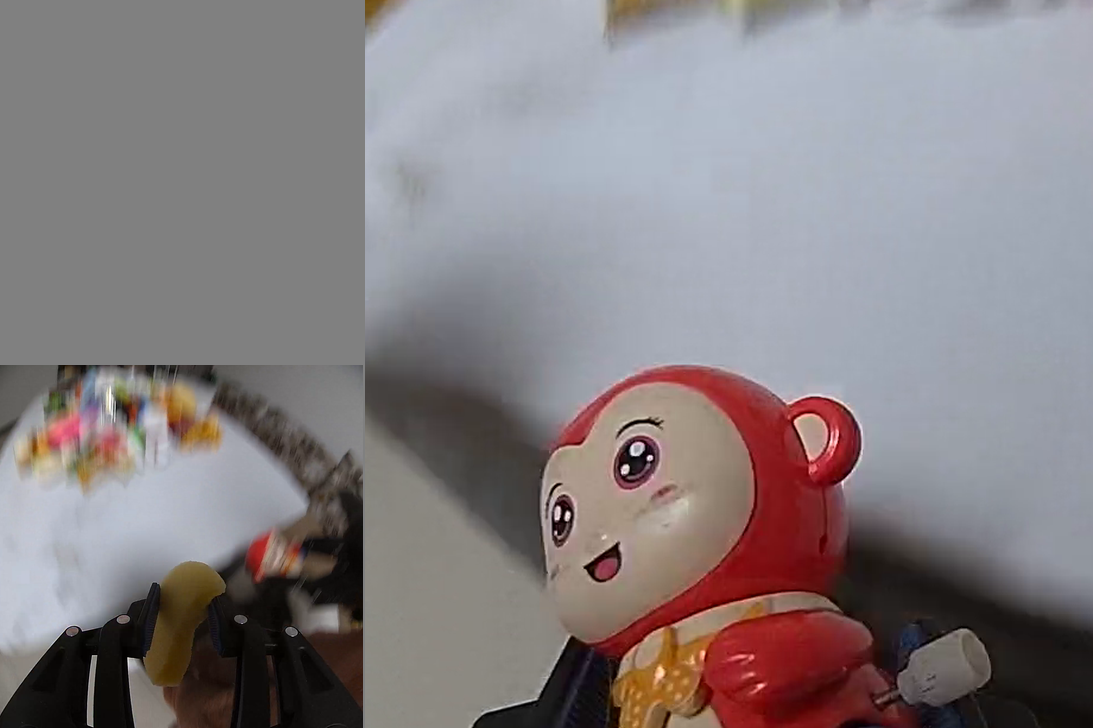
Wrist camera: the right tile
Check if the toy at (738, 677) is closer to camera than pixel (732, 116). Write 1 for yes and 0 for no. 1
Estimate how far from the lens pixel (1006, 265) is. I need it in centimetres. 18.7 centimetres.
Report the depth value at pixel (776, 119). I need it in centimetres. 24.3 centimetres.
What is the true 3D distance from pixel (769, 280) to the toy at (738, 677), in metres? 0.141 metres.
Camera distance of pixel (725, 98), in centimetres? 25.7 centimetres.
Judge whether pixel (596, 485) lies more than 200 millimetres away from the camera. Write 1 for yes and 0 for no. 0
